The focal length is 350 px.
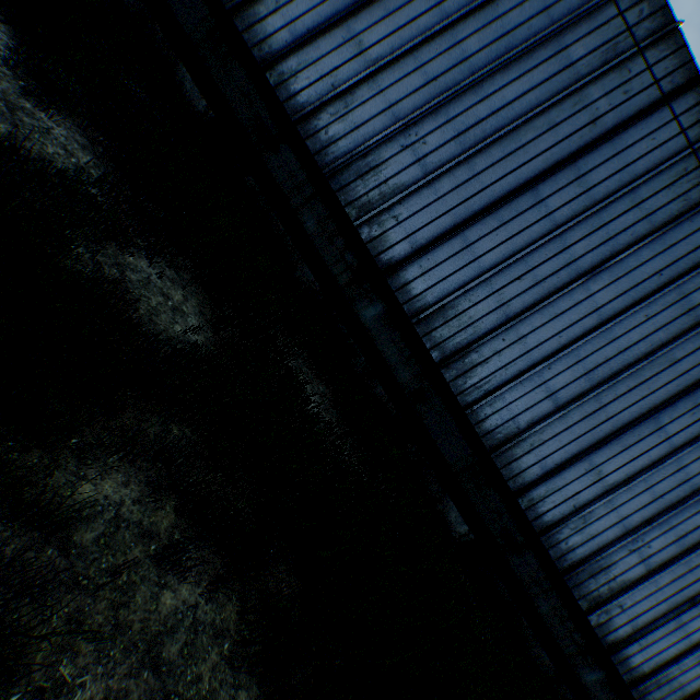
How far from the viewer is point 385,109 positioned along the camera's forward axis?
877cm

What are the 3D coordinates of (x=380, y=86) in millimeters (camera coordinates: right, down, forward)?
(749, -6553, 8719)

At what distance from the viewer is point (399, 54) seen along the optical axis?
8.55 m

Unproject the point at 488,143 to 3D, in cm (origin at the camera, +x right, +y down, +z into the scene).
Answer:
(354, -528, 896)

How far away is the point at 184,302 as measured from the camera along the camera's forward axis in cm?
470

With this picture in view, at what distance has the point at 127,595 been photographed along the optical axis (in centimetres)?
239

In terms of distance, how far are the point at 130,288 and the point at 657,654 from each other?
1676cm

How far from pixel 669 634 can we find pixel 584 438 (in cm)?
686

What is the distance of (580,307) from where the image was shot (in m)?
9.48

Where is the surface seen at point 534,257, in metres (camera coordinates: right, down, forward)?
(4.89, -2.45, 9.29)

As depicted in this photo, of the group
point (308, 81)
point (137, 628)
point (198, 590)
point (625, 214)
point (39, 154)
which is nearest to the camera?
point (137, 628)

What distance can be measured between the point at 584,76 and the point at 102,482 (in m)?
12.8

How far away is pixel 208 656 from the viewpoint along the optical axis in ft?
8.67

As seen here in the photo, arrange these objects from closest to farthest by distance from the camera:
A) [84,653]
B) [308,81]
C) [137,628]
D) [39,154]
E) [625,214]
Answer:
[84,653], [137,628], [39,154], [308,81], [625,214]

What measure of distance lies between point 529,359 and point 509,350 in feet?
2.10

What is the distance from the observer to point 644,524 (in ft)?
33.2

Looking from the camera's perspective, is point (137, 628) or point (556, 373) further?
point (556, 373)

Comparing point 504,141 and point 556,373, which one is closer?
point 504,141

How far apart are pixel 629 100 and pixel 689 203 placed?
317 centimetres

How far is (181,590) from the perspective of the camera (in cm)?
272

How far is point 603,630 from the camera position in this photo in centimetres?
1042

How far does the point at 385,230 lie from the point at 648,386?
850 centimetres

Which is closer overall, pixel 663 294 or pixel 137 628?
pixel 137 628
